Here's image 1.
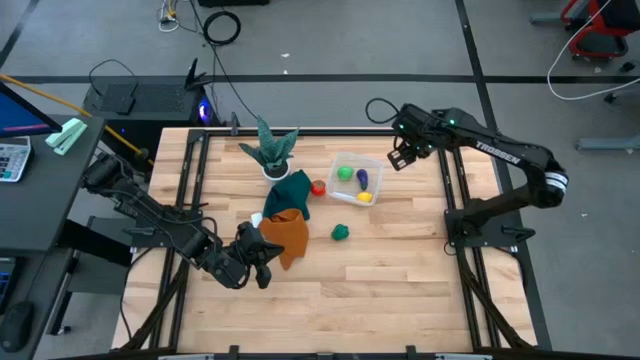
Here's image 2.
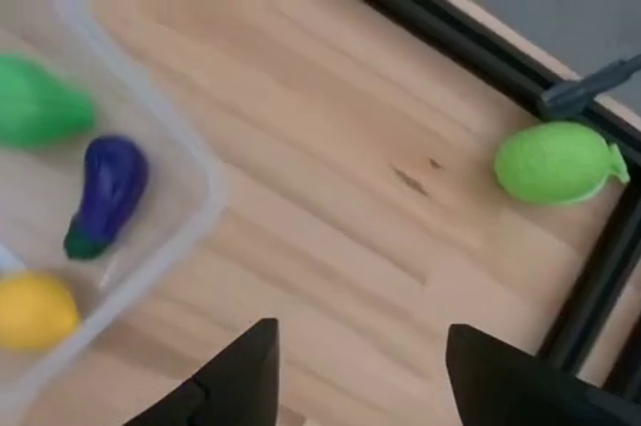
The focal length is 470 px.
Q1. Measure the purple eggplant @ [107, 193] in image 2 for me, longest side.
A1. 0.071 metres

